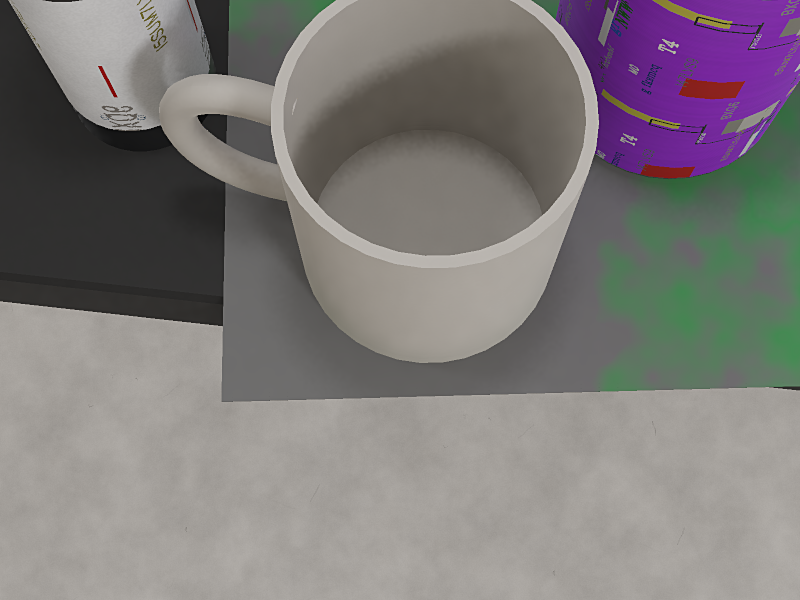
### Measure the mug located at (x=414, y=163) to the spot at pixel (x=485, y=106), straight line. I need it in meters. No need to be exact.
0.03 m

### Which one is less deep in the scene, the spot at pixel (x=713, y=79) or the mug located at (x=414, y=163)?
the spot at pixel (x=713, y=79)

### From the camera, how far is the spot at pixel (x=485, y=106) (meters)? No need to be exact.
0.34 m

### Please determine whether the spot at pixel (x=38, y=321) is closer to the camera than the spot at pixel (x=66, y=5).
nope

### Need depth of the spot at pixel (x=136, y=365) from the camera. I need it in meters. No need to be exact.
1.20 m

